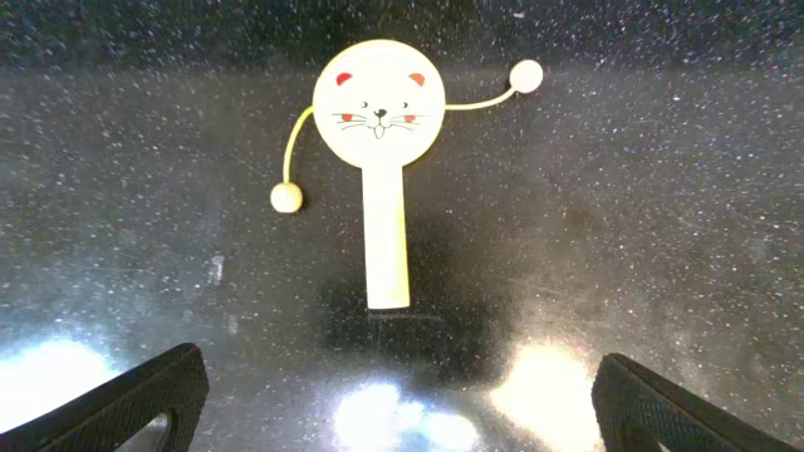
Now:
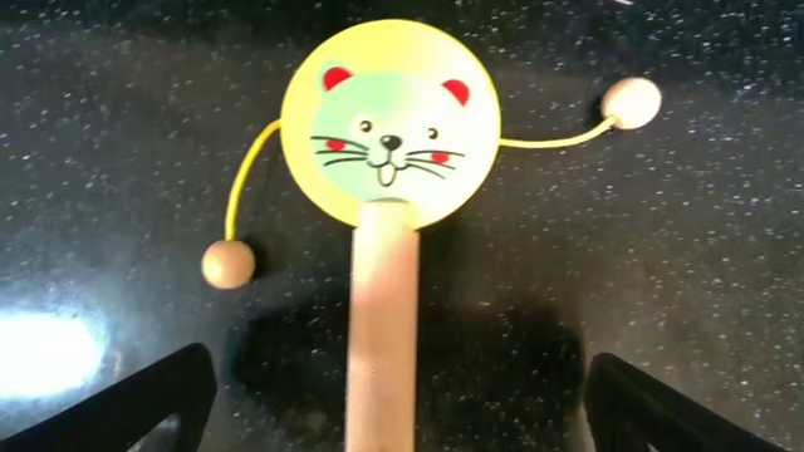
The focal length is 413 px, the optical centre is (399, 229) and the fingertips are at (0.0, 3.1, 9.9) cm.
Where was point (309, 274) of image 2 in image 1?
[336, 203]
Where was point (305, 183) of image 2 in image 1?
[330, 143]
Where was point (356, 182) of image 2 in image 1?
[360, 140]
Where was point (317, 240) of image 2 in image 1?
[339, 181]
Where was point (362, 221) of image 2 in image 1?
[366, 161]
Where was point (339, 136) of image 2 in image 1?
[349, 112]
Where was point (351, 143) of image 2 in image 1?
[356, 115]
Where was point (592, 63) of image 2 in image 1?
[503, 55]
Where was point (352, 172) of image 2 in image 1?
[358, 133]
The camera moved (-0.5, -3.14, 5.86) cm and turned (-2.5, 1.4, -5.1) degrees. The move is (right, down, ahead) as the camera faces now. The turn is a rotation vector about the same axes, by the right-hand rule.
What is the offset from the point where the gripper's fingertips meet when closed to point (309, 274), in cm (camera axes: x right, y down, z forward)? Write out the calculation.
In image 1: (336, 203)
Lens distortion: small
Corrected for the turn = (336, 203) rotated by (2.5, -1.4, 5.1) degrees = (329, 179)
Shift in y = 179 - 274 = -95 px
Pixels from centre = 179 - 229 = -50 px
Depth = (focal length · move down - pixels from centre · move ahead) / shift = (413 · (-3.14) - (-50) · 5.86) / (-95) = (-1296.82 - (-293)) / (-95) = -1003.82 / (-95) = 10.6 cm
Right of the camera = (x - centre x) · depth / focal length = (309 - 399) · 10.6 / 413 = -2.3 cm
Down from the camera = (y - centre y) · depth / focal length = (274 - 229) · 10.6 / 413 = 1.2 cm
Offset = (right, down, depth) - fingertips = (-2.3, 1.2, 10.6) - (0.0, 3.1, 9.9) = (-2.3, -1.9, 0.7) cm
If I closed now, would that point be between the fingertips? maybe
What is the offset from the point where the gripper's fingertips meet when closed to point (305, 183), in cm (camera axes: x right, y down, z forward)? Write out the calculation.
In image 1: (330, 143)
Lens distortion: small
Corrected for the turn = (330, 143) rotated by (2.5, -1.4, 5.1) degrees = (328, 117)
Shift in y = 117 - 183 = -66 px
Pixels from centre = 117 - 229 = -112 px
Depth = (focal length · move down - pixels from centre · move ahead) / shift = (413 · (-3.14) - (-112) · 5.86) / (-66) = (-1296.82 - (-656.32)) / (-66) = -640.5 / (-66) = 9.7 cm
Right of the camera = (x - centre x) · depth / focal length = (305 - 399) · 9.7 / 413 = -2.2 cm
Down from the camera = (y - centre y) · depth / focal length = (183 - 229) · 9.7 / 413 = -1.1 cm
Offset = (right, down, depth) - fingertips = (-2.2, -1.1, 9.7) - (0.0, 3.1, 9.9) = (-2.2, -4.2, -0.2) cm
If I closed now, would that point be between the fingertips? no
